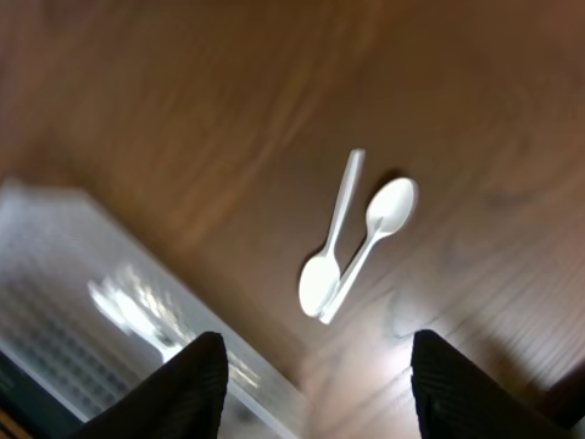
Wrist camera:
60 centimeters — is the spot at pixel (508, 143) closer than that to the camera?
Yes

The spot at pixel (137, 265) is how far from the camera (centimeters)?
42.7 centimeters

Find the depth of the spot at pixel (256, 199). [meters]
0.405 meters

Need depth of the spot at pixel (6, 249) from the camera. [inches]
14.8 inches

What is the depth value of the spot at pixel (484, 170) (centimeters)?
36.8 centimeters

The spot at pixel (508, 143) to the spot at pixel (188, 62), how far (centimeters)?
32.1 centimeters

